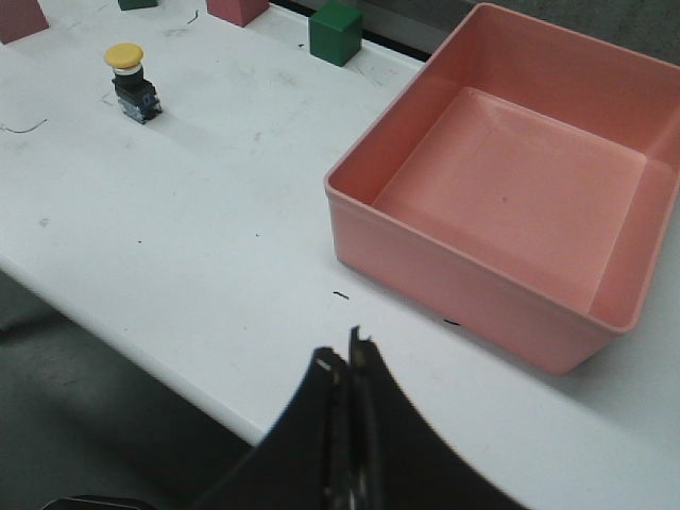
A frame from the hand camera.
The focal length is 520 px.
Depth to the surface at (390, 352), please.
43.0 cm
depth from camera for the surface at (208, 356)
42.2 cm
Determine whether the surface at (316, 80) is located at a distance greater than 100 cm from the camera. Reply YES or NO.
NO
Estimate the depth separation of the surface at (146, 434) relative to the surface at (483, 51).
52.2 cm
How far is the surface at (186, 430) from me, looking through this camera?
111.6 cm
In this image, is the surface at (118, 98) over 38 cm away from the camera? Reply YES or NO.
YES
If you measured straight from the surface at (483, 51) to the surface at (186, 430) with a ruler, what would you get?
94.2 cm
